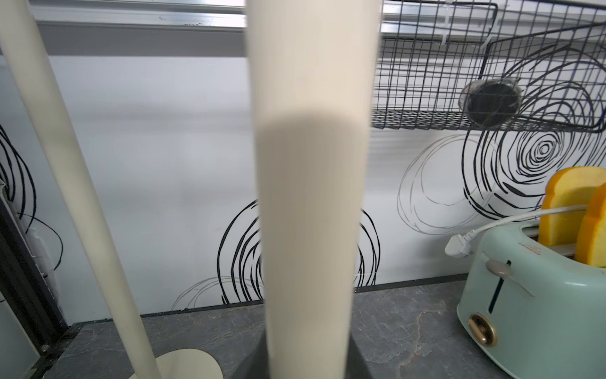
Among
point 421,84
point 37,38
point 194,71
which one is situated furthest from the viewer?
point 421,84

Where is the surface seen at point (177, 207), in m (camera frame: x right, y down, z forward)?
(-0.202, 0.027, 0.378)

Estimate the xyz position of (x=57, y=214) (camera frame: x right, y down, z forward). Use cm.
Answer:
(-37.2, 3.6, 35.4)

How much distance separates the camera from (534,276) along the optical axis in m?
0.262

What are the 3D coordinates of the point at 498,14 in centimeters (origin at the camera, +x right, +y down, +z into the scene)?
(25.6, -21.4, 30.3)

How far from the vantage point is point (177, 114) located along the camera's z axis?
33.1 cm

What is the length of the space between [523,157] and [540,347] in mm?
323

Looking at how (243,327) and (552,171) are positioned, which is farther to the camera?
(552,171)

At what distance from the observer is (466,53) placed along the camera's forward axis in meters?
0.330

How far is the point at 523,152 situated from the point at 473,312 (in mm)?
306

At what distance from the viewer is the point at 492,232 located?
1.056 ft

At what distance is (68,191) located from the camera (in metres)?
0.170

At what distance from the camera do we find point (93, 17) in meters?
0.250

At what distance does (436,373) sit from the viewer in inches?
12.40

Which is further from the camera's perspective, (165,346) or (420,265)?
(420,265)

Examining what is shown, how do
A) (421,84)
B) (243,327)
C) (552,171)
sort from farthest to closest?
(552,171) → (243,327) → (421,84)

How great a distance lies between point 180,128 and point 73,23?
0.458 feet

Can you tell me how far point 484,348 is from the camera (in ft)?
1.051

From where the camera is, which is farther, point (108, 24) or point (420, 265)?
point (420, 265)

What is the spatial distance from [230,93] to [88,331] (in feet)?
1.367

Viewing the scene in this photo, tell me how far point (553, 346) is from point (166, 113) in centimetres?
54.8

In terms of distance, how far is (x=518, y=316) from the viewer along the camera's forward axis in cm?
27.8

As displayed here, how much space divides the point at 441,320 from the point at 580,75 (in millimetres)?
459
